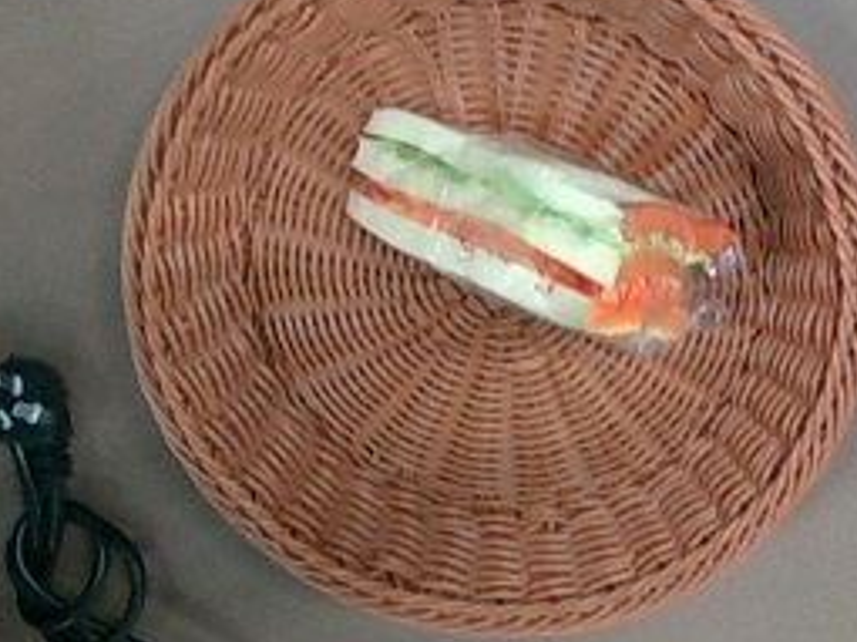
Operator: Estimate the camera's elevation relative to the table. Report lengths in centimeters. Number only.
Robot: 53.9
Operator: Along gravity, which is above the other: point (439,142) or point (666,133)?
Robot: point (439,142)
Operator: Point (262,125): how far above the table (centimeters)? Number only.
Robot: 2.2
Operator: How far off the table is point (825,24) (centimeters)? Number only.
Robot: 0.0
